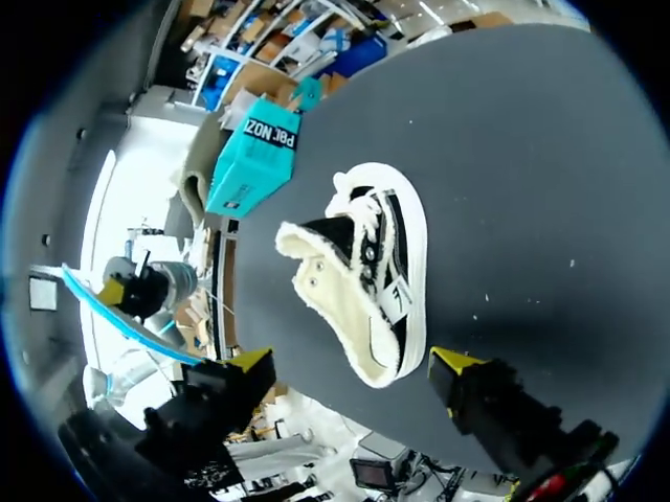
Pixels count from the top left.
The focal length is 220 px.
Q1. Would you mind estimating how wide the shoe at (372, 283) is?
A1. 14.6 centimetres.

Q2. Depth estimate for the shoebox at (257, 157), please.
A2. 41.1 centimetres.

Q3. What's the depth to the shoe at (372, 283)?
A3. 18.2 centimetres.

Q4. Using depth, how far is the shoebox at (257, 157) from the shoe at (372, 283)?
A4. 41.0 centimetres.

